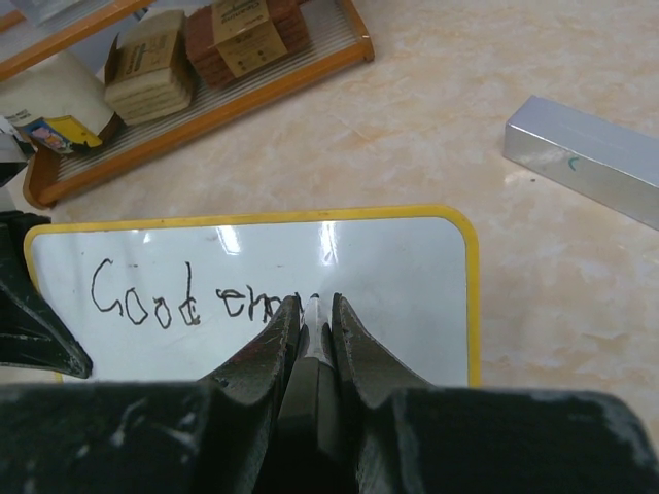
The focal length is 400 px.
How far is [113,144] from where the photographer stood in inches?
21.99

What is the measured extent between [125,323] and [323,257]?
0.485 feet

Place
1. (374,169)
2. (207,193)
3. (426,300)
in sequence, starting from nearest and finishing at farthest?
(426,300) → (374,169) → (207,193)

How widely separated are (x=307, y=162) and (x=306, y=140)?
3.3 centimetres

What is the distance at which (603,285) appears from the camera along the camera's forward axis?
0.29 meters

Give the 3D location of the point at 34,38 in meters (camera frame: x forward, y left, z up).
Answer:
(0.467, 0.345, 0.248)

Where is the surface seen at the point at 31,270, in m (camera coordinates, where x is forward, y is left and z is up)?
(0.276, 0.206, -0.014)

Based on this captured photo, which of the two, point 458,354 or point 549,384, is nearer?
point 458,354

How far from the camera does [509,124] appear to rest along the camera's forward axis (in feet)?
1.09

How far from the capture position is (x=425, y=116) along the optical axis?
0.42 m

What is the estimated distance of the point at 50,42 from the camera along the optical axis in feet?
1.39

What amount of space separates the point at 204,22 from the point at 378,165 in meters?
0.31

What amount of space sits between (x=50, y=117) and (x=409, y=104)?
445 millimetres

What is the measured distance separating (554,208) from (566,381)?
14.0 centimetres

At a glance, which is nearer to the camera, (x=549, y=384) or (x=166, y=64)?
(x=549, y=384)

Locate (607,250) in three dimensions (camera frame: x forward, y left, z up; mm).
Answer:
(303, -211, 0)

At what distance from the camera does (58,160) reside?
57.9cm

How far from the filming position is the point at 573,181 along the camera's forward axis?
0.33 metres

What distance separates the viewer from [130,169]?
54.4 centimetres

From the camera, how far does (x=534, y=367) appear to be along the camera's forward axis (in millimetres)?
283

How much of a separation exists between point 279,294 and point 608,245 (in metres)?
0.26

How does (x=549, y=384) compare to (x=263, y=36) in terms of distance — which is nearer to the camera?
(x=549, y=384)

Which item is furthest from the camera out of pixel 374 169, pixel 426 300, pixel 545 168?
pixel 374 169
